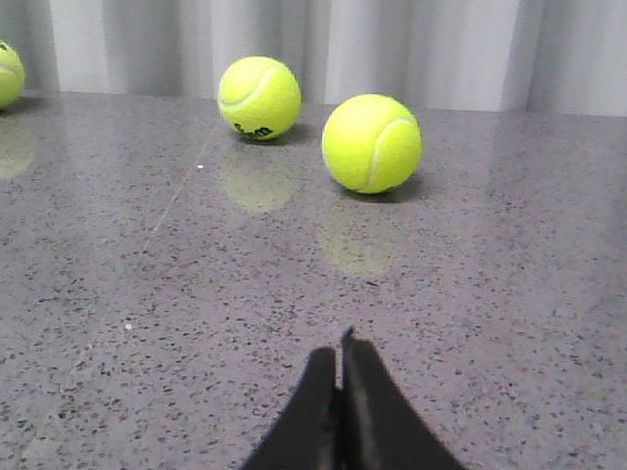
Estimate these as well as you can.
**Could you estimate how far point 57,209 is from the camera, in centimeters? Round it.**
approximately 38 cm

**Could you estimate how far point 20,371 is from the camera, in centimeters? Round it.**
approximately 25 cm

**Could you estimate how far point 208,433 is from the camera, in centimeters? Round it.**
approximately 22 cm

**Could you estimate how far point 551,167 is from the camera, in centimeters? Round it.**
approximately 49 cm

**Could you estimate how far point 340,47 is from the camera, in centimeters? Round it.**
approximately 62 cm

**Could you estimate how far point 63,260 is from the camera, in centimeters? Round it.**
approximately 32 cm

